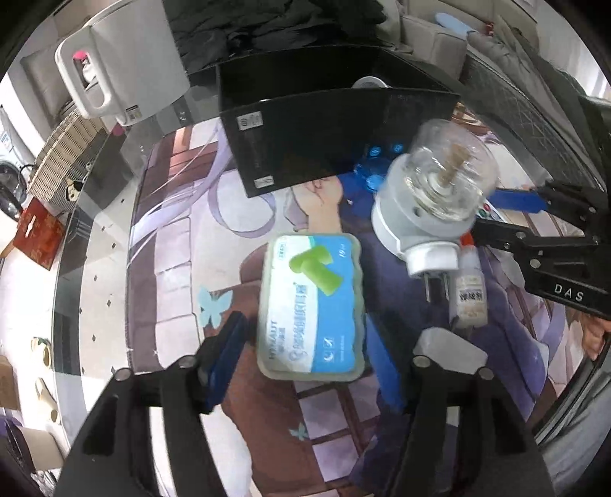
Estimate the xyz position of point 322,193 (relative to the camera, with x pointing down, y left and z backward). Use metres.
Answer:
(-0.043, -0.014, -0.163)

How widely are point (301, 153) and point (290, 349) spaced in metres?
0.12

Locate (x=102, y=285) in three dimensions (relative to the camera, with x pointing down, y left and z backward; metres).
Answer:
(0.110, 0.710, -0.596)

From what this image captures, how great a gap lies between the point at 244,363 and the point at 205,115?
0.27 meters

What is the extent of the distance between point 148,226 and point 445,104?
25.1 cm

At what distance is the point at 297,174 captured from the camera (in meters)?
0.16

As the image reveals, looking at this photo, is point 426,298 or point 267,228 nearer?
point 426,298

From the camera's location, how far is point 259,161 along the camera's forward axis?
0.14m

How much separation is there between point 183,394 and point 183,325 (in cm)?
7.7

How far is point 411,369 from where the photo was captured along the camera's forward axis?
0.232 ft

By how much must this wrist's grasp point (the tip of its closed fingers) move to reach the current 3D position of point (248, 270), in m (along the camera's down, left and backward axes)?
(-0.025, 0.033, -0.009)

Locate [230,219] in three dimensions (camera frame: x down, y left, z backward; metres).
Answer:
(-0.024, 0.051, -0.156)

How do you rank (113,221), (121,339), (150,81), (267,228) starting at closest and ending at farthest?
(267,228) → (150,81) → (121,339) → (113,221)

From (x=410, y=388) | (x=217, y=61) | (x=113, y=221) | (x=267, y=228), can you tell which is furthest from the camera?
(x=113, y=221)

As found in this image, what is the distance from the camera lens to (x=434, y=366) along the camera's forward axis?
0.07 metres

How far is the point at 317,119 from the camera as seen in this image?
4.75 inches

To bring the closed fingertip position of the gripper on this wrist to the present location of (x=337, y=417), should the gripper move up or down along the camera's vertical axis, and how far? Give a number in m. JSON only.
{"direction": "down", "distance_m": 0.051}

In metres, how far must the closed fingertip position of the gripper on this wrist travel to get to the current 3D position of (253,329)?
0.03

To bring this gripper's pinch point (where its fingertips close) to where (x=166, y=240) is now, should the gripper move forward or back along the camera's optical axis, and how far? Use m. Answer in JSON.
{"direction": "forward", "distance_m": 0.021}

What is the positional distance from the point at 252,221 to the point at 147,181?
0.428 feet

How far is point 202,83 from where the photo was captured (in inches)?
11.69

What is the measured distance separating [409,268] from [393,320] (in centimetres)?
3.2

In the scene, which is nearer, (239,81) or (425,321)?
(425,321)

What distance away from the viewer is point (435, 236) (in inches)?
3.95

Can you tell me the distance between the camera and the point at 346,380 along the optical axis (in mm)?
99

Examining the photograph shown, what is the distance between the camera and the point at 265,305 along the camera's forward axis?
111 mm

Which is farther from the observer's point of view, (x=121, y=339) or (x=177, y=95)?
(x=121, y=339)
